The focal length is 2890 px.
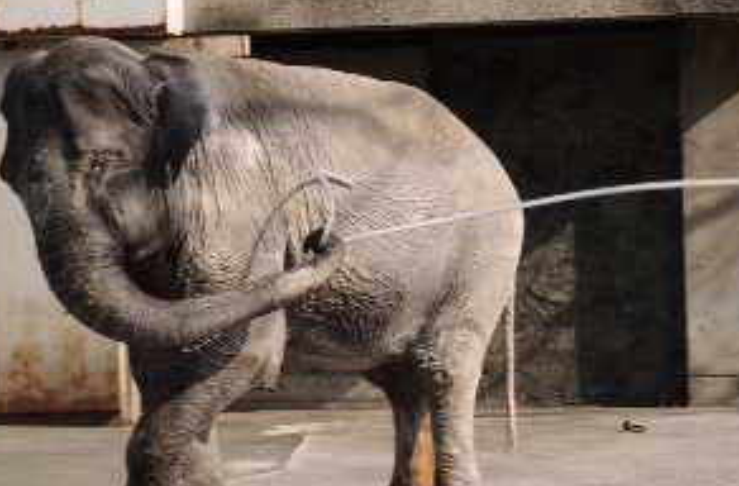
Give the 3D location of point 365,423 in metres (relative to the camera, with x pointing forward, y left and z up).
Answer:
(18.12, 0.02, -1.13)

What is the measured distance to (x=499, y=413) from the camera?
61.7ft

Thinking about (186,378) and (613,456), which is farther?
(613,456)

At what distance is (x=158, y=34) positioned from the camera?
17723 mm

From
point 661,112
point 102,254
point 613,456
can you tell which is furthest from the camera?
point 661,112

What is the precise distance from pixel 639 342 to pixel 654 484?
5245mm

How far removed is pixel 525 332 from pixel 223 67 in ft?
28.0

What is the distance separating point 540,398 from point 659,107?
2091mm

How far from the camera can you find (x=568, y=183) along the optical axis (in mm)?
19157

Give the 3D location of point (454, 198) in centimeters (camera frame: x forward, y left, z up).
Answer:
(1162, -34, 18)

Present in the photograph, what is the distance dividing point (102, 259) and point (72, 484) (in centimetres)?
455

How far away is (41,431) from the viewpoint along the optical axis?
17.8m

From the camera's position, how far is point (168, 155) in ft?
33.8

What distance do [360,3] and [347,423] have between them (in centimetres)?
263

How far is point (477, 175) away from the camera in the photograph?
11825mm

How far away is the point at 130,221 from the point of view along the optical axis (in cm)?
1022

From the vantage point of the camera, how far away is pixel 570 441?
16497 millimetres

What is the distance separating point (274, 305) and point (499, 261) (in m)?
2.15

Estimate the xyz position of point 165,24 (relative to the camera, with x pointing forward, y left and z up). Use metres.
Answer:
(17.57, 1.24, 1.33)

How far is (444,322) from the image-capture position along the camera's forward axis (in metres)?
11.7

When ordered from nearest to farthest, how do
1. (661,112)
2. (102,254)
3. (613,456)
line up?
(102,254) < (613,456) < (661,112)

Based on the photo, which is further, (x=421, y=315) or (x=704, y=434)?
(x=704, y=434)

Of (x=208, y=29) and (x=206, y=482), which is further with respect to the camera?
(x=208, y=29)
